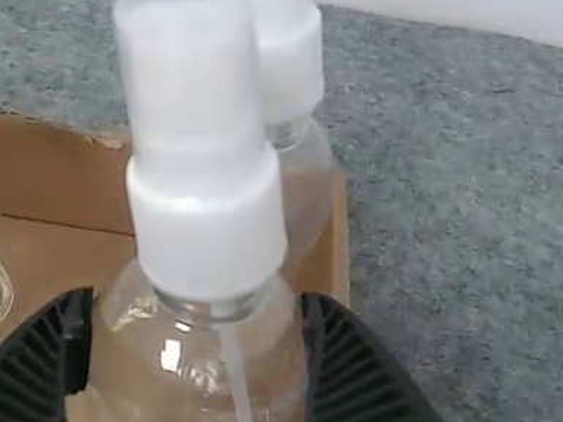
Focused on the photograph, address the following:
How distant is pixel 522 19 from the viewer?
353mm

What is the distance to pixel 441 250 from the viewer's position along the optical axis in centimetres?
28.2

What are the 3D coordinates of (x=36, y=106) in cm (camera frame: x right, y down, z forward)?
(-11.3, -4.8, 29.6)

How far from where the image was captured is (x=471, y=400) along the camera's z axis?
243 mm

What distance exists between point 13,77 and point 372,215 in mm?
179

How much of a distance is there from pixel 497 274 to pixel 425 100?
99mm

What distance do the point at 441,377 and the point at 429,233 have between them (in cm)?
6.4

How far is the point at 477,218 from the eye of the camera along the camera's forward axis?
29.5 centimetres

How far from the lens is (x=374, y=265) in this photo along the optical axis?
27.3 cm

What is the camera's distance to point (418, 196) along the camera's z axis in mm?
299

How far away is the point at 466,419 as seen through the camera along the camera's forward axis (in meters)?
0.239

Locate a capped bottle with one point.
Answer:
(197, 247)

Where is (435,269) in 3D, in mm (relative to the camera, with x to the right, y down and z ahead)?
(62, 23, 276)

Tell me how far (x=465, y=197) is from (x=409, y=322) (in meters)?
0.072

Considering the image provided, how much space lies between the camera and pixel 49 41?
0.319 m
